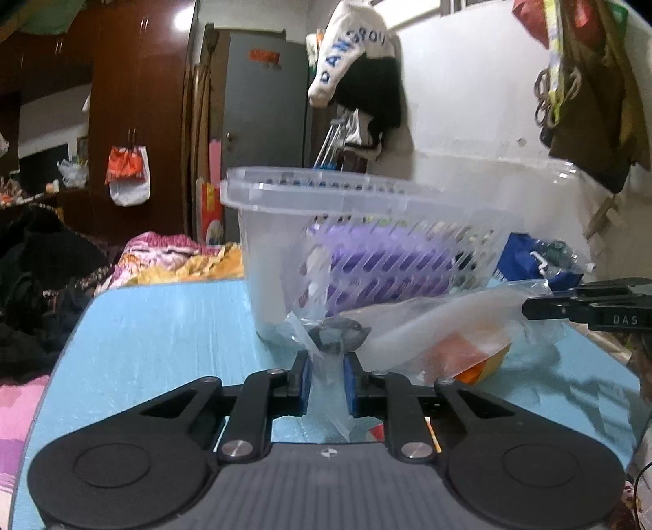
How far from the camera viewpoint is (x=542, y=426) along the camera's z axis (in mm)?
57

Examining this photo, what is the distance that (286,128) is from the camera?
242.5cm

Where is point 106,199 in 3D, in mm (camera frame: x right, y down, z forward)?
(-1660, -685, 1796)

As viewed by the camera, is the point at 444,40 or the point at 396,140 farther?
the point at 396,140

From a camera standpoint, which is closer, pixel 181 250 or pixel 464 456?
pixel 464 456

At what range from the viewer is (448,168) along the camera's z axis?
41.79 inches

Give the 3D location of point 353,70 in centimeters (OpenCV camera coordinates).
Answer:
(11.7, -93.9, 105.3)

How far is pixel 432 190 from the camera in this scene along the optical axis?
1.269 feet

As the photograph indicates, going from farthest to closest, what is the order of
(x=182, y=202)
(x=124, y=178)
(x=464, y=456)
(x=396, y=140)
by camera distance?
(x=182, y=202) > (x=124, y=178) > (x=396, y=140) > (x=464, y=456)

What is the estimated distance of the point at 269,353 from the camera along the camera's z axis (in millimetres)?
238

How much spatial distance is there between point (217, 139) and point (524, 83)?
7.673 feet

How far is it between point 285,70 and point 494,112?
2115 mm

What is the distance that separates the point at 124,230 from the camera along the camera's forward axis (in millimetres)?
1950

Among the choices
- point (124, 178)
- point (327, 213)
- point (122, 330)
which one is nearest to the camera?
point (327, 213)

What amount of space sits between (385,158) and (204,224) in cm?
158.6

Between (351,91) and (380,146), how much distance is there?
35.9 centimetres

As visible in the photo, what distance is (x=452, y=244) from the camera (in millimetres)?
232

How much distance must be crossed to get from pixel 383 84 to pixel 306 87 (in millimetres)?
1517

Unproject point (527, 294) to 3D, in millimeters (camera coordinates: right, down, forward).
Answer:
(173, 4, 221)

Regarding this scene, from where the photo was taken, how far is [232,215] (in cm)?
251.8

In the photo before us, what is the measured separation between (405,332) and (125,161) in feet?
7.626

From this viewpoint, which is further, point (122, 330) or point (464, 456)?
point (122, 330)

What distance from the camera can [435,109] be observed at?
1.054m
